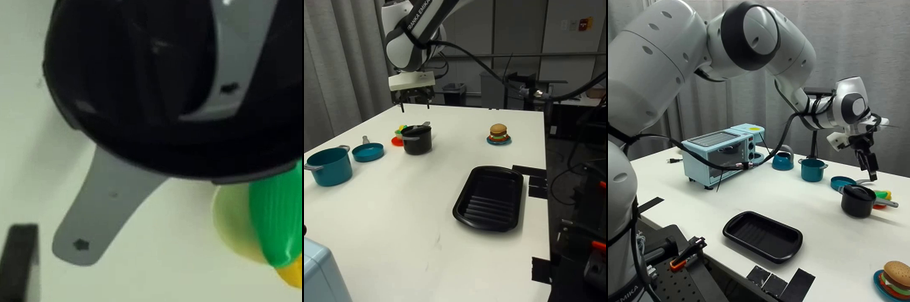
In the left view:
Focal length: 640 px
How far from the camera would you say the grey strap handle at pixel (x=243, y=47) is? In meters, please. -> about 0.195 meters
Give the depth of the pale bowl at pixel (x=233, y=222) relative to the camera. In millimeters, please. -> about 321 millimeters
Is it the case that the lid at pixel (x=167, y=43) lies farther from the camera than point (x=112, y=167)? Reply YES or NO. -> NO
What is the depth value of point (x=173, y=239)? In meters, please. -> about 0.381 meters
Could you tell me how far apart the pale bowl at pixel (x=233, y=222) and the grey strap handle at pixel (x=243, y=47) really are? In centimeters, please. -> about 14.2 centimeters
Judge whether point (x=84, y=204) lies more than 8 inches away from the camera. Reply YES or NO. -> YES
